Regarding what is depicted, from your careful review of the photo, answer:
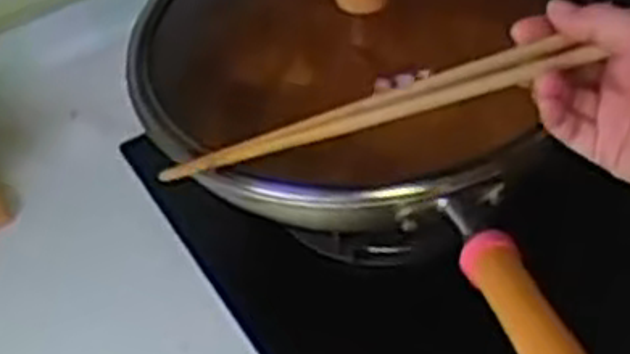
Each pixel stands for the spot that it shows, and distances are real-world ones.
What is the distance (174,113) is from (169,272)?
17.4 cm

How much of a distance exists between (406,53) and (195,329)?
0.262 metres

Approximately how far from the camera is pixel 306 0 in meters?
0.916

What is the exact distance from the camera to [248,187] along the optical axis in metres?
0.683

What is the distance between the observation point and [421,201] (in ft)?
2.209

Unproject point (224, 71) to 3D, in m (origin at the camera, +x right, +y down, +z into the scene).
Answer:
(-0.067, -0.079, 0.837)

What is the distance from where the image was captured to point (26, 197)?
0.941 meters

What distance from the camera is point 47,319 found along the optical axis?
874 millimetres

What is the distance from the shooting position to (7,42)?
963 mm

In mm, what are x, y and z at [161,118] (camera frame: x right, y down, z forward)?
(-101, -39, 747)

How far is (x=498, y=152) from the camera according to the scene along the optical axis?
675 millimetres

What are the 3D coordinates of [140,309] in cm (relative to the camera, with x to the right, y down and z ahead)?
(-13.4, 10.3, 86.6)

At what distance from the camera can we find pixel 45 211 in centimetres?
92.9

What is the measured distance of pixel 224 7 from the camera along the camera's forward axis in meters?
0.922

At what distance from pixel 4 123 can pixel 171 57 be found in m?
0.253
